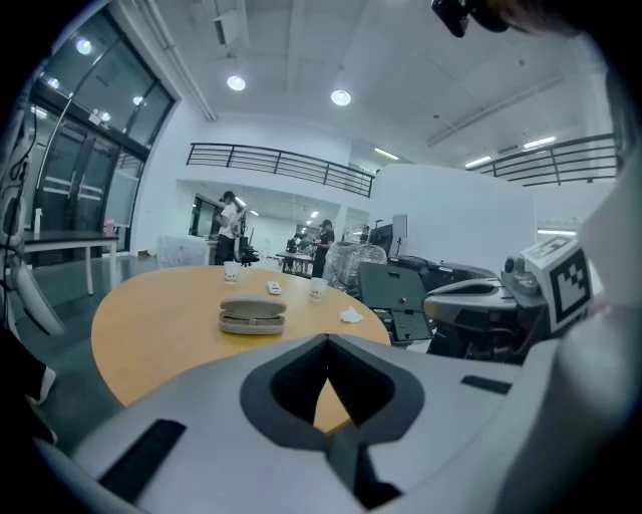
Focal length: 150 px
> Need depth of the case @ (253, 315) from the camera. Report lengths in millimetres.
That's 339 millimetres.
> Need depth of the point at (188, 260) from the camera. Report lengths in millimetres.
That's 1818 millimetres.
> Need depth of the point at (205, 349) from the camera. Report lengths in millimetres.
That's 222 millimetres.
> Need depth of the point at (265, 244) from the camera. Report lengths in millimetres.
That's 5681 millimetres.
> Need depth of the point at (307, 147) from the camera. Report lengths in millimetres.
That's 3821 millimetres.
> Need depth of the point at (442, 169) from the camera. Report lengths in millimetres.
That's 1895 millimetres.
